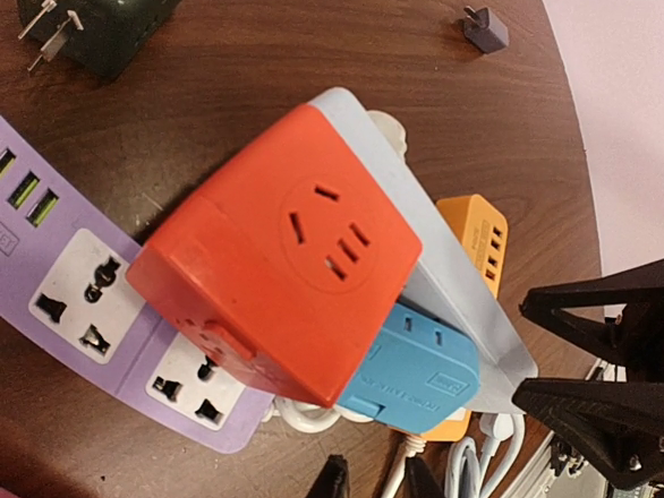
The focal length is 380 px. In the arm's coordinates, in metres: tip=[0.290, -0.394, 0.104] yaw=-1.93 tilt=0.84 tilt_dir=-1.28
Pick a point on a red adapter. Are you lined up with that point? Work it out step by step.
Red adapter: pixel (280, 266)
Spot straight below the gripper: (267, 412)
Error right in the picture ≈ -0.025 m (measured in the arm's xy plane; from this camera angle, the point appears right of the landing spot)
Error up in the picture ≈ 0.055 m
Picture right, in the arm's axes = (cos(yaw), sin(yaw)) = (cos(-1.93), sin(-1.93)) = (-0.352, -0.936)
Picture up, in the arm's axes = (-sin(yaw), cos(yaw)) = (0.936, -0.352)
Move = error right * picture right + error up * picture up = -0.025 * (-0.352, -0.936) + 0.055 * (0.936, -0.352) = (0.060, 0.004) m
Goal = tip + move = (0.290, -0.394) + (0.060, 0.004) = (0.350, -0.390) m
Length of the move = sqrt(0.060^2 + 0.004^2) = 0.060 m
Lined up (within 0.02 m)? 0.060 >= 0.02, so no
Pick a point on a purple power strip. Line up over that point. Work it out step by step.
Purple power strip: pixel (144, 345)
Spot straight below the gripper: (267, 412)
Error right in the picture ≈ -0.048 m
Error up in the picture ≈ 0.030 m
Picture right, in the arm's axes = (cos(yaw), sin(yaw)) = (cos(-1.93), sin(-1.93)) = (-0.352, -0.936)
Picture up, in the arm's axes = (-sin(yaw), cos(yaw)) = (0.936, -0.352)
Move = error right * picture right + error up * picture up = -0.048 * (-0.352, -0.936) + 0.030 * (0.936, -0.352) = (0.045, 0.034) m
Goal = tip + move = (0.290, -0.394) + (0.045, 0.034) = (0.335, -0.360) m
Length of the move = sqrt(0.045^2 + 0.034^2) = 0.056 m
Lined up already (within 0.02 m)? 0.056 >= 0.02, so no
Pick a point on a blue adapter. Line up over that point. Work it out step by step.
Blue adapter: pixel (416, 376)
Spot straight below the gripper: (267, 412)
Error right in the picture ≈ 0.039 m
Error up in the picture ≈ 0.018 m
Picture right, in the arm's axes = (cos(yaw), sin(yaw)) = (cos(-1.93), sin(-1.93)) = (-0.352, -0.936)
Picture up, in the arm's axes = (-sin(yaw), cos(yaw)) = (0.936, -0.352)
Move = error right * picture right + error up * picture up = 0.039 * (-0.352, -0.936) + 0.018 * (0.936, -0.352) = (0.003, -0.043) m
Goal = tip + move = (0.290, -0.394) + (0.003, -0.043) = (0.293, -0.437) m
Length of the move = sqrt(0.003^2 + (-0.043)^2) = 0.043 m
Lined up already (within 0.02 m)? 0.043 >= 0.02, so no
